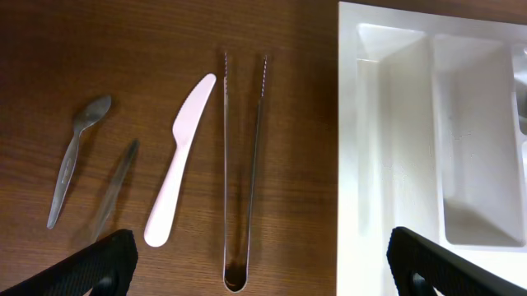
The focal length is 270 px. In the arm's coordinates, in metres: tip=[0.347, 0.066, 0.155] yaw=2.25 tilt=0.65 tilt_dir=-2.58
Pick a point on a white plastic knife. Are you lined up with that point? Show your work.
White plastic knife: pixel (187, 119)
Going straight down, the gripper lands at: (246, 215)
Gap right in the picture ≈ -0.060 m
Gap up in the picture ≈ 0.091 m
Picture right, in the arm's axes = (cos(yaw), sin(yaw)) = (cos(2.25), sin(2.25)) = (-0.628, 0.778)
Picture up, in the arm's axes = (-sin(yaw), cos(yaw)) = (-0.778, -0.628)
Move = gap right * picture right + gap up * picture up = -0.060 * (-0.628, 0.778) + 0.091 * (-0.778, -0.628) = (-0.033, -0.104) m
Goal = tip + move = (0.347, 0.066) + (-0.033, -0.104) = (0.314, -0.038) m
Distance to move = sqrt((-0.033)^2 + (-0.104)^2) = 0.109 m
Lined up (within 0.02 m)? 0.109 >= 0.02, so no
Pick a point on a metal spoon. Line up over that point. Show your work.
Metal spoon: pixel (90, 115)
Going straight down, the gripper lands at: (246, 215)
Gap right in the picture ≈ -0.151 m
Gap up in the picture ≈ 0.091 m
Picture right, in the arm's axes = (cos(yaw), sin(yaw)) = (cos(2.25), sin(2.25)) = (-0.628, 0.778)
Picture up, in the arm's axes = (-sin(yaw), cos(yaw)) = (-0.778, -0.628)
Move = gap right * picture right + gap up * picture up = -0.151 * (-0.628, 0.778) + 0.091 * (-0.778, -0.628) = (0.024, -0.175) m
Goal = tip + move = (0.347, 0.066) + (0.024, -0.175) = (0.371, -0.109) m
Distance to move = sqrt(0.024^2 + (-0.175)^2) = 0.177 m
Lined up before moving (within 0.02 m)? 0.177 >= 0.02, so no
